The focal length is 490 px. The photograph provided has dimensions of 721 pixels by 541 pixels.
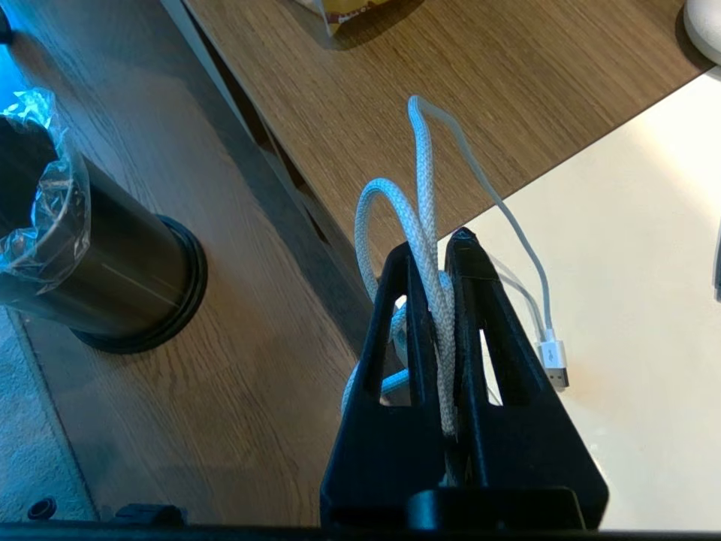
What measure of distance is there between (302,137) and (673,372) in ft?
1.02

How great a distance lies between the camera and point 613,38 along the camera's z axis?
378 mm

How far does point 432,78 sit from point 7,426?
0.78 m

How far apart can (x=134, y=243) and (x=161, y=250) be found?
0.07 meters

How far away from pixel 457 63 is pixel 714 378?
0.29 metres

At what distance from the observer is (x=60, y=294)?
569 mm

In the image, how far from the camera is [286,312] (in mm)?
758

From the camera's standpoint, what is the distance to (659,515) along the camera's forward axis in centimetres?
27.2

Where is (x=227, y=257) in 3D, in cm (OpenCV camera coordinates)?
(-21.4, -2.1, 80.1)

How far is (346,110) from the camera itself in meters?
0.38

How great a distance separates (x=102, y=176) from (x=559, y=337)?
54.9cm

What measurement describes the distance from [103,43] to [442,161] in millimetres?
916

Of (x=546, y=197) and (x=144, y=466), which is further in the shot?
(x=144, y=466)

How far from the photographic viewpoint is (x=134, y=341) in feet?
2.48

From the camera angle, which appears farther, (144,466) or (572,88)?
(144,466)

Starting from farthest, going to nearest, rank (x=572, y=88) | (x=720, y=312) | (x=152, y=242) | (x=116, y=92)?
(x=116, y=92)
(x=152, y=242)
(x=572, y=88)
(x=720, y=312)

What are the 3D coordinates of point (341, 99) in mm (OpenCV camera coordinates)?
(-15, -135, 383)

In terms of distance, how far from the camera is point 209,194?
2.772ft

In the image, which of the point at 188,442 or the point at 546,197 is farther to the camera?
the point at 188,442

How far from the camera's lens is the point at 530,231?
334mm

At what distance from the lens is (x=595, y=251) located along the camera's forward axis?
326mm

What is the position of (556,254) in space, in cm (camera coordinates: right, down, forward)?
(13.7, -1.1, 32.7)

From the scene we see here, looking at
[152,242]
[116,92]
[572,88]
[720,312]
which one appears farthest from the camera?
[116,92]
